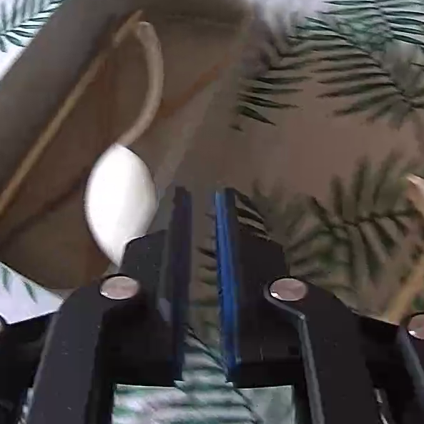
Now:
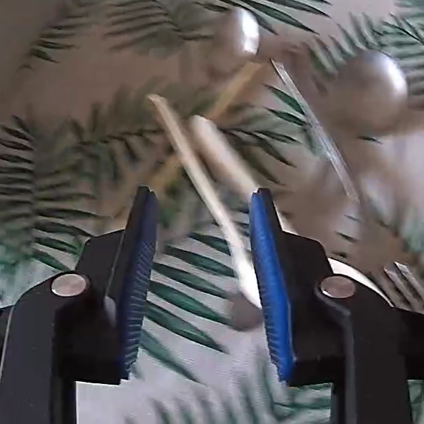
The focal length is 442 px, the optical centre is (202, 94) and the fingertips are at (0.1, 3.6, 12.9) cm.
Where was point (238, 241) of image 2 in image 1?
out of view
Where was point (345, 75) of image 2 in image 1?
out of view
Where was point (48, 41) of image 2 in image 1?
[257, 96]
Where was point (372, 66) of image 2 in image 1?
out of view
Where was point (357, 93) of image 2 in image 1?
out of view
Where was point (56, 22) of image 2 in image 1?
[260, 74]
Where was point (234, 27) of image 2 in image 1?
out of view
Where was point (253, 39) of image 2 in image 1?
out of view
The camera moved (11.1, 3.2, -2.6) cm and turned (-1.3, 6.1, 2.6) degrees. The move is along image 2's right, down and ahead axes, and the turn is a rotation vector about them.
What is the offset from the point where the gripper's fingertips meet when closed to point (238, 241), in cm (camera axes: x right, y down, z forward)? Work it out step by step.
Match in image 1: out of view, so can't triangulate
Depth ≈ 20.0 cm
Right of the camera ≈ 1.7 cm
Down from the camera ≈ 6.9 cm
From the fingertips = (right, down, depth) - fingertips = (1.7, 6.9, 20.0) - (0.1, 3.6, 12.9) = (1.6, 3.3, 7.1) cm
Between the fingers? no
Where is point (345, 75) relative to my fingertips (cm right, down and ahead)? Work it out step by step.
Match in image 1: out of view, so can't triangulate
Depth ≈ 23.3 cm
Right of the camera ≈ 7.8 cm
Down from the camera ≈ -1.0 cm
From the fingertips = (right, down, depth) - fingertips = (7.8, -1.0, 23.3) - (0.1, 3.6, 12.9) = (7.7, -4.6, 10.4) cm
Between the fingers? no
